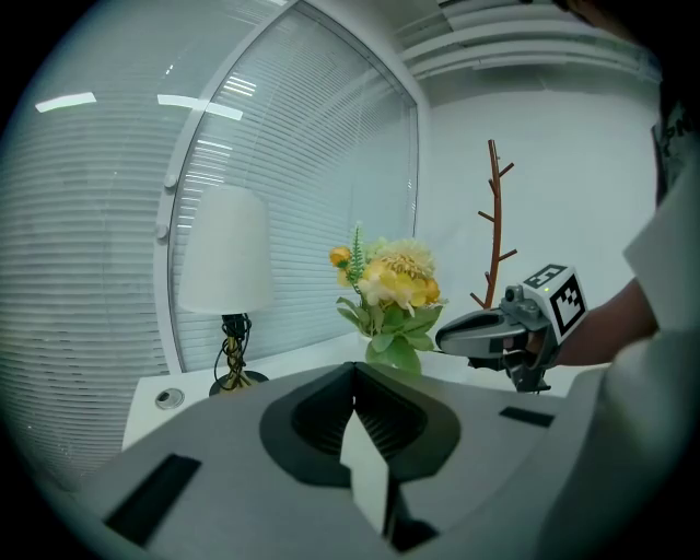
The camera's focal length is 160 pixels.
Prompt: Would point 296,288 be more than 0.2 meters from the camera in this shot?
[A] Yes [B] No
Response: A

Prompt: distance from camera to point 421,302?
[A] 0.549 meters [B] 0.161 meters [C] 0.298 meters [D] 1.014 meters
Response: B

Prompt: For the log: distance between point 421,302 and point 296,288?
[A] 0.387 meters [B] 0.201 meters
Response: A

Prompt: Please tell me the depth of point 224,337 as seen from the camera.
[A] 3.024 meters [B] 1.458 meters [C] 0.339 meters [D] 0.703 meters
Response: C

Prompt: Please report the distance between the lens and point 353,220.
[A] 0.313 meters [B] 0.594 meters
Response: B

